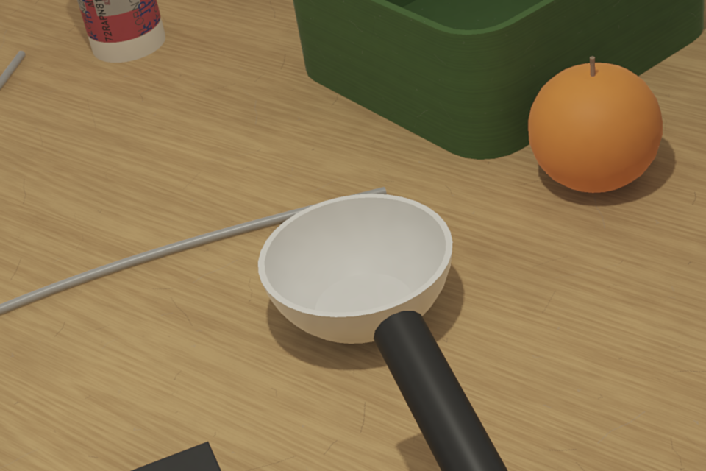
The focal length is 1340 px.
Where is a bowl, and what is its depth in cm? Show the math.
Location: (355, 264)
Opposite edges: (277, 308), (442, 220)
Apparent span = sqrt((442 - 277)^2 + (308 - 220)^2) = 187 px
Real span: about 9.2 cm
Depth = focal length * real span / apparent span = 1340 * 9.2 / 187 = 65.9 cm
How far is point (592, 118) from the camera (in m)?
0.660
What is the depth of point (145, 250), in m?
0.717
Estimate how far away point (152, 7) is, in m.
0.881
